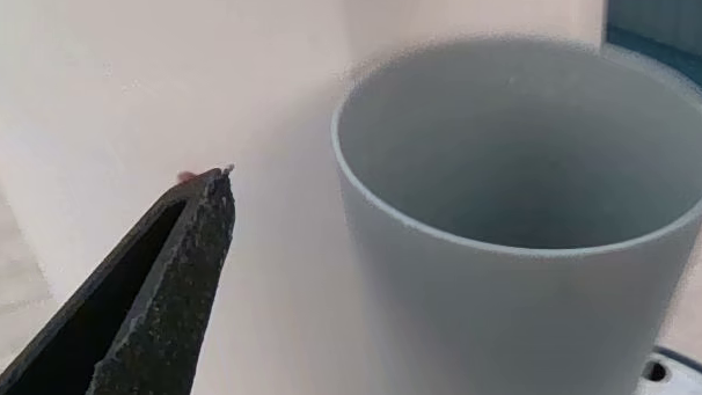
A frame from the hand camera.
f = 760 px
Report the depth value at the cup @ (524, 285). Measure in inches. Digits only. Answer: 5.2
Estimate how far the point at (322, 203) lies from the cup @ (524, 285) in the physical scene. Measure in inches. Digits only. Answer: 3.1
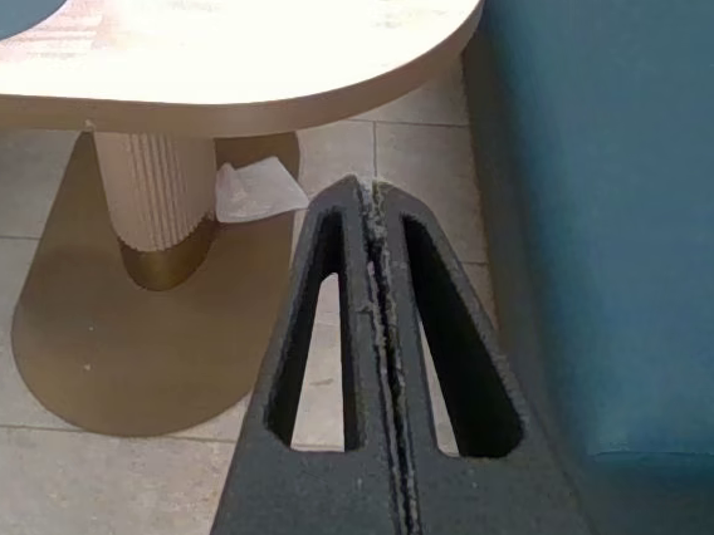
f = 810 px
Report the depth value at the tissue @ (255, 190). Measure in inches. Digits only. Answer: 50.6
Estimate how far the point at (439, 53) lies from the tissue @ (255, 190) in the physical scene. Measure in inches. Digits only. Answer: 36.2
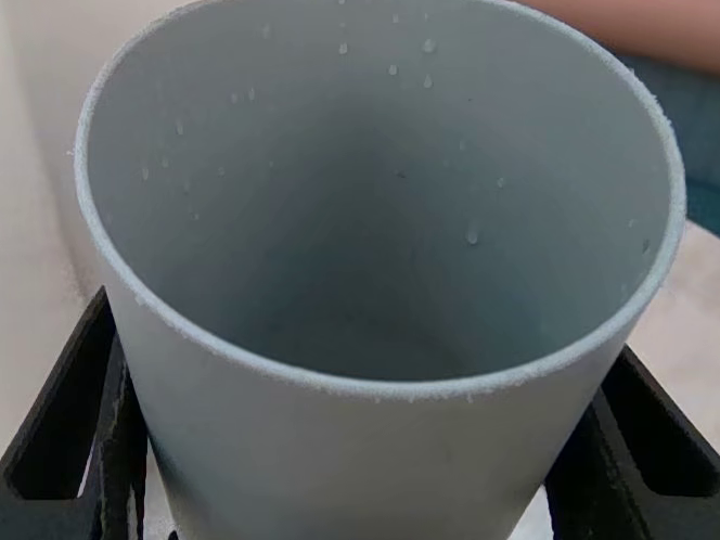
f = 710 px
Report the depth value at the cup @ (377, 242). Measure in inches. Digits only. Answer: 5.4
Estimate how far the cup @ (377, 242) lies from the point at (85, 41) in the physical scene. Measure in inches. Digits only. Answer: 2.8
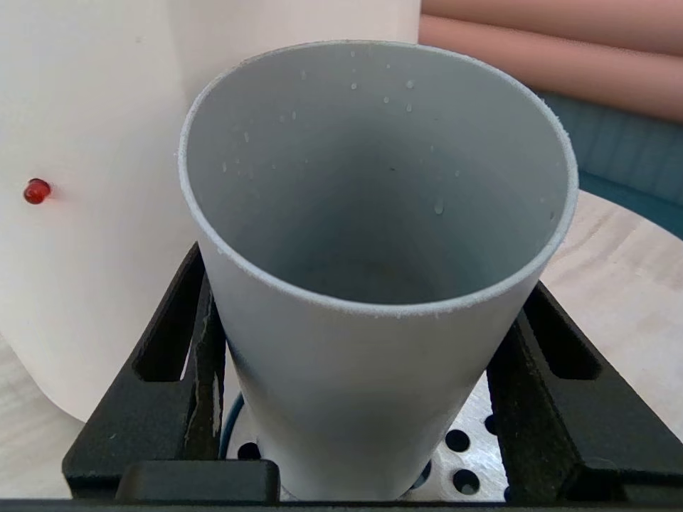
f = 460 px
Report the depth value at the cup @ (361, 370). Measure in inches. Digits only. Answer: 3.0
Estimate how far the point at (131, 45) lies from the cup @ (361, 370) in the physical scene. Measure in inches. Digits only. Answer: 3.6
